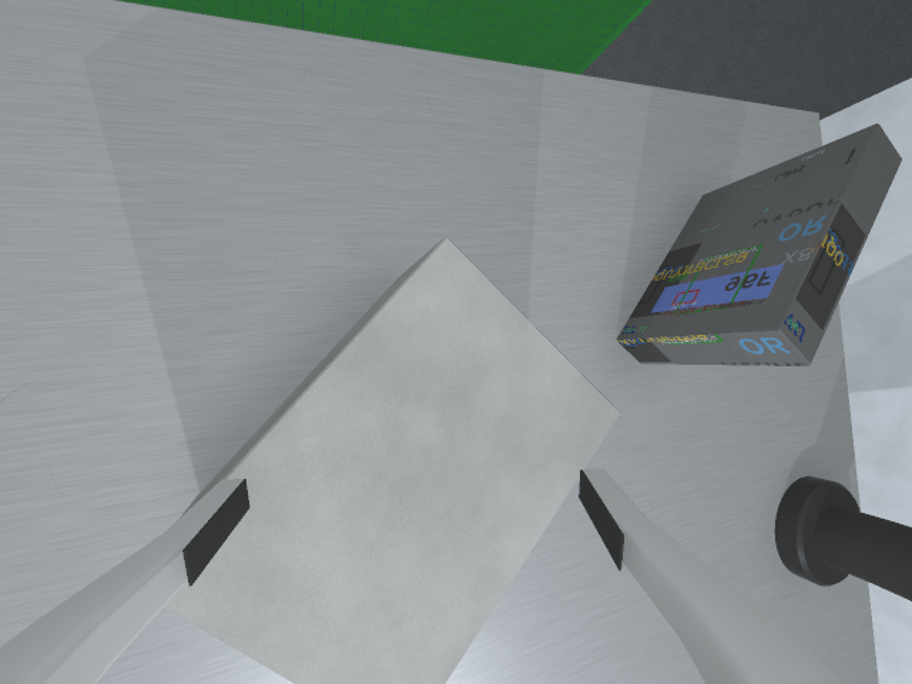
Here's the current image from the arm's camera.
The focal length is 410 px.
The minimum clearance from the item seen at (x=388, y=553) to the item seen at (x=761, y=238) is 8.8 centimeters.
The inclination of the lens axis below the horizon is 70 degrees.
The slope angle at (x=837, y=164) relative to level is 90 degrees.
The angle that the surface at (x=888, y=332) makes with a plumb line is 0 degrees.
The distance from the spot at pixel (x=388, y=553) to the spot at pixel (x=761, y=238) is 27.7 centimeters.
